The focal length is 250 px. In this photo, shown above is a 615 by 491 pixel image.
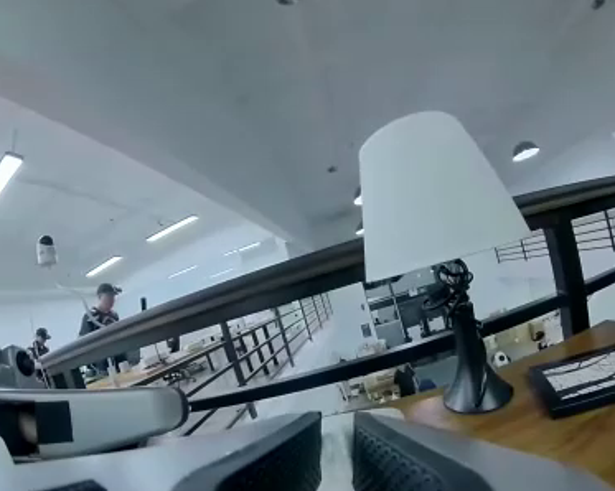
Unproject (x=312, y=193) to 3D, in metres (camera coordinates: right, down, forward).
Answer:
(0.091, -1.044, 5.085)

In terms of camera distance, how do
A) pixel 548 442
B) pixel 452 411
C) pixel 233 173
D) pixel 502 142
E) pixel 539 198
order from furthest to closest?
pixel 502 142, pixel 233 173, pixel 539 198, pixel 452 411, pixel 548 442

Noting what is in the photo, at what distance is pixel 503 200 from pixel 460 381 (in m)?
0.23

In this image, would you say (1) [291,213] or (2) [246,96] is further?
(1) [291,213]

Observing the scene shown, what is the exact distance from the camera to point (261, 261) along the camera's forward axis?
4974 millimetres

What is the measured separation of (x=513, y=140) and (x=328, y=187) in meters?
3.71

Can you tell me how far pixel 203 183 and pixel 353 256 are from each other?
225.3cm

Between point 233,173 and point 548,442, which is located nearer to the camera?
point 548,442

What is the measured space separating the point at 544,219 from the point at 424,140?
35.2 cm

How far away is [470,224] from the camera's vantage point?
0.653 feet

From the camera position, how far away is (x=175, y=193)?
4138 mm

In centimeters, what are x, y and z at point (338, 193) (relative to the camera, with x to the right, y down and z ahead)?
(63.8, -109.4, 525.3)

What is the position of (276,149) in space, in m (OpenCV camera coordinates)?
(-0.489, -1.483, 3.865)

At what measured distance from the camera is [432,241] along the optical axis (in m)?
0.21

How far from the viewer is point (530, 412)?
170 millimetres

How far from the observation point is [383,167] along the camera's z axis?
260mm

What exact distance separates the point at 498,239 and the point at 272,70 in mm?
3126

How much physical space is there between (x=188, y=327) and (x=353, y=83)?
3454 millimetres

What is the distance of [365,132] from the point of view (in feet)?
12.87

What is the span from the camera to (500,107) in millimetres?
3356

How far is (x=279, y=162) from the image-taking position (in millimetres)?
4197

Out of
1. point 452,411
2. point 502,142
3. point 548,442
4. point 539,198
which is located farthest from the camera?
point 502,142
